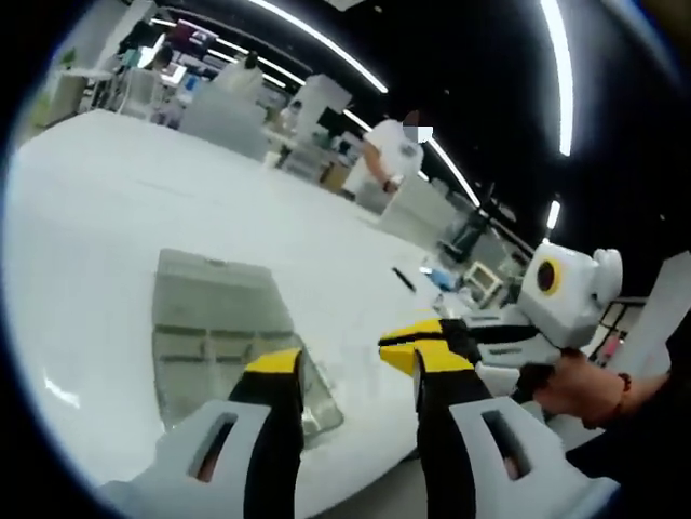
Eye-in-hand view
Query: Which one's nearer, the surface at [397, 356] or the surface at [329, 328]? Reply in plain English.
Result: The surface at [397, 356] is closer.
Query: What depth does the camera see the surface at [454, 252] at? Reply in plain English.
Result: About 194.6 cm from the camera.
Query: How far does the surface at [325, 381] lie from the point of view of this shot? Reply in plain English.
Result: It's about 20.9 cm away.
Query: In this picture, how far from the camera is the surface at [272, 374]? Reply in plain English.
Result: Approximately 7.8 cm.
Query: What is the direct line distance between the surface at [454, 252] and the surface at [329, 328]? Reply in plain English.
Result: approx 184.5 cm
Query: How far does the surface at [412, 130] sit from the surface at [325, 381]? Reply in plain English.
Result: My estimate is 169.2 cm.
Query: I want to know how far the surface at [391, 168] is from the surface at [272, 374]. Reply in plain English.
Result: They're about 158.4 cm apart.
